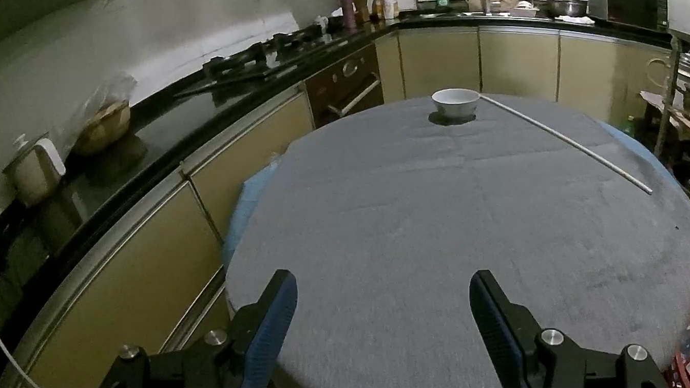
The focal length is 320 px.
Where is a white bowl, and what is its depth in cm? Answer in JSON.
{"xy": [455, 104], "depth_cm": 69.2}
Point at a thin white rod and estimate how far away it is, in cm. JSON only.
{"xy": [566, 139], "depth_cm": 60.1}
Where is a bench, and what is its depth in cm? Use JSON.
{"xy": [433, 241], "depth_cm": 42.5}
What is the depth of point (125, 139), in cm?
58.3
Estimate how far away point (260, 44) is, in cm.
86.4
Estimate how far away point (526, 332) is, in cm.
7.7
